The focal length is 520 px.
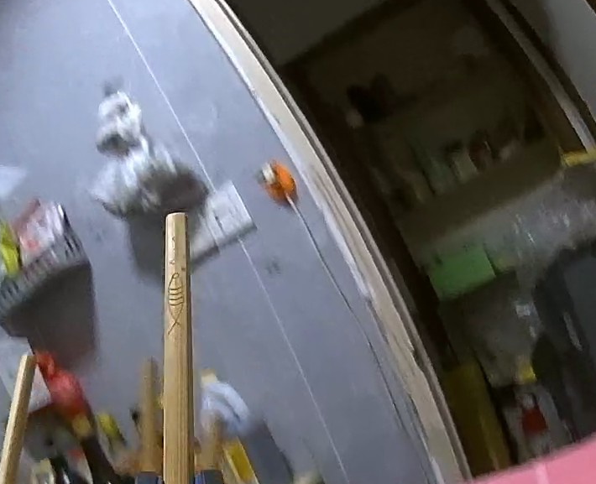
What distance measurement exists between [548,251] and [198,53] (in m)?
0.933

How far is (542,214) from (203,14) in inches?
36.63

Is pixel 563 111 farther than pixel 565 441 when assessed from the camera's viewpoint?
Yes

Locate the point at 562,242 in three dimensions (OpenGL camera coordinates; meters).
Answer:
(0.672, 0.034, -1.189)

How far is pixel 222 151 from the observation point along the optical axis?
0.970 m

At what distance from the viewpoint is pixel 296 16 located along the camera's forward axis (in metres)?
2.071

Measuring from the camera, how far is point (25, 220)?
1.072 m

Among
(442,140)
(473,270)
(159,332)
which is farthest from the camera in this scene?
(442,140)

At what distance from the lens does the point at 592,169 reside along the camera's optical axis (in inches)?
43.55

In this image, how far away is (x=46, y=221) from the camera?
1041 mm

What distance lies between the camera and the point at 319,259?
905mm

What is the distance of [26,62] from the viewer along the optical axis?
1.167m

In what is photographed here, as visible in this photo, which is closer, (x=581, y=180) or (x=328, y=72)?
(x=581, y=180)

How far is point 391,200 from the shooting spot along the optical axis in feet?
7.072

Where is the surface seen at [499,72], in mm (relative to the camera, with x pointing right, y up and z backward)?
(875, 736, -1994)

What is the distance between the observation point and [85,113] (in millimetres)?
1086

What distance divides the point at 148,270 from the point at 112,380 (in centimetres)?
26.5

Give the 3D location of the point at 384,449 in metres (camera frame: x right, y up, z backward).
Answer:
(0.163, -0.350, -0.847)

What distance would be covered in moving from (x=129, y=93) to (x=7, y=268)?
0.479 m

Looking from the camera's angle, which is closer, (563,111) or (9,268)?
(9,268)

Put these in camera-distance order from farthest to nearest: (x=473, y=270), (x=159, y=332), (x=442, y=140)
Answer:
1. (x=442, y=140)
2. (x=473, y=270)
3. (x=159, y=332)

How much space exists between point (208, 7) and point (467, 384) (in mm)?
1438

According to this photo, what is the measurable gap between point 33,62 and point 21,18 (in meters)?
0.173
